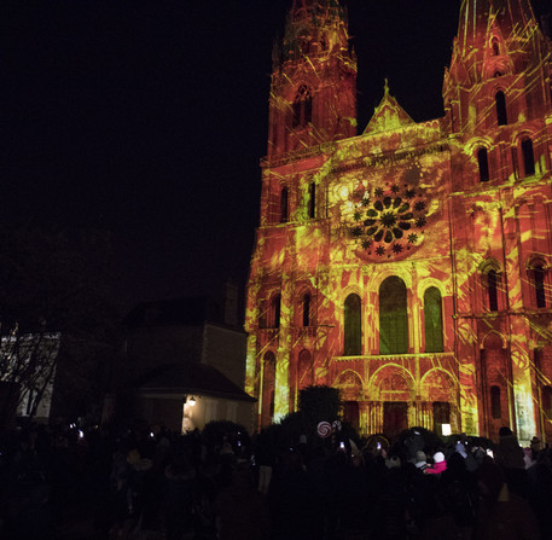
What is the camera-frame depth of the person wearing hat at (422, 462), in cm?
908.6
